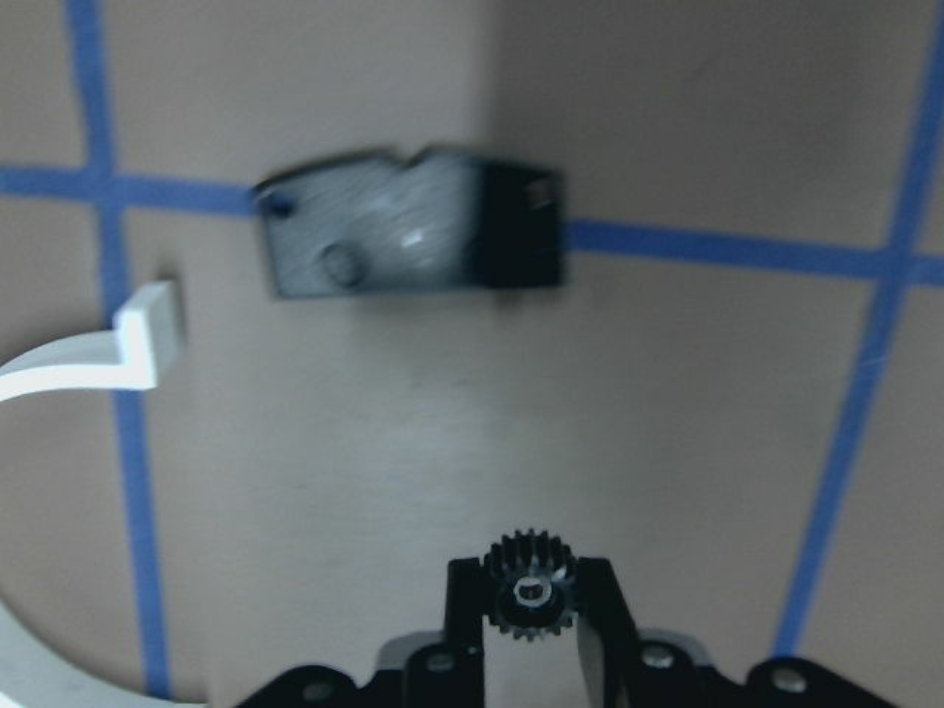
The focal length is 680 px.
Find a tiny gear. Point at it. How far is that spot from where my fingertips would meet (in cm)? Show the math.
Where the fingertips would meet: at (529, 602), depth ≈ 16.0 cm
Tiny gear: at (528, 567), depth ≈ 14.6 cm
Forward = object depth - fingertip depth = 14.6 - 16.0 = -1.4 cm
Right of the fingertips ≈ -0.1 cm
Down from the fingertips ≈ -1.2 cm
Distance = sqrt(forward^2 + right^2 + down^2) = sqrt((-1.4)^2 + (-0.1)^2 + (-1.2)^2) = 1.8 cm
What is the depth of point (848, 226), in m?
0.211
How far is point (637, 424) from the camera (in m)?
0.233
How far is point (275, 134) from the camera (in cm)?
19.9
